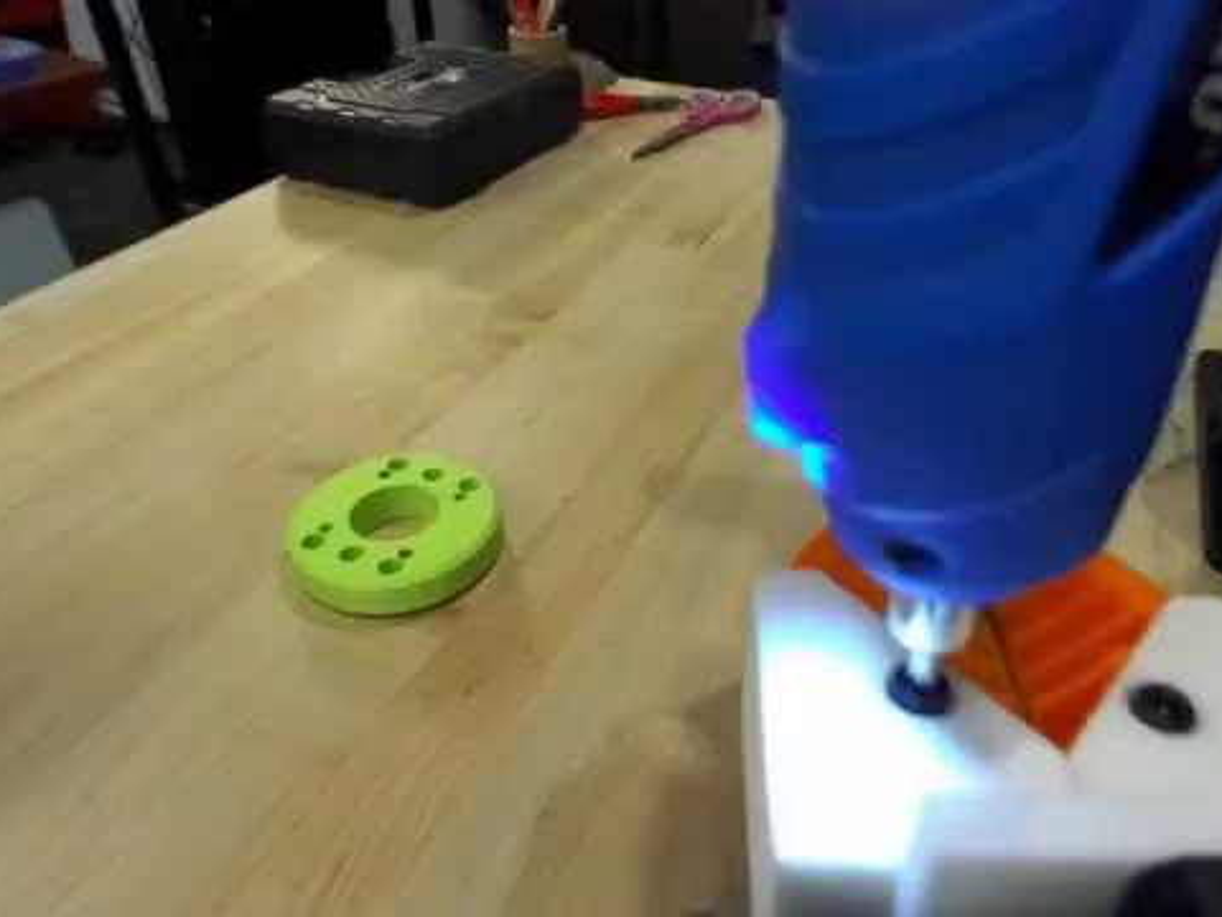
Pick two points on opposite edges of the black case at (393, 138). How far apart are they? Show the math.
Real size ≈ 27.0 cm
Endpoints: (282, 174), (580, 79)
Apparent size = √((580 − 282)² + (174 − 79)²) = 313 px
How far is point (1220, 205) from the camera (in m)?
0.102
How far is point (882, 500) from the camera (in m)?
0.124
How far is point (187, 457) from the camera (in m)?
0.460
